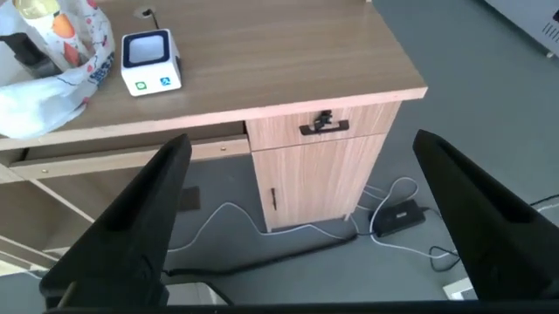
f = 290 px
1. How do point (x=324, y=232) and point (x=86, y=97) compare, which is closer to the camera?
point (x=86, y=97)
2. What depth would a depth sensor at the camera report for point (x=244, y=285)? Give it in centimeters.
102.1 centimetres, roughly.
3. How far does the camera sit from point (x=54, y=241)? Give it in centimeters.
It's roughly 99.3 centimetres from the lens.
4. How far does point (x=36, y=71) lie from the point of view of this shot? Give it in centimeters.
47.1 centimetres from the camera.
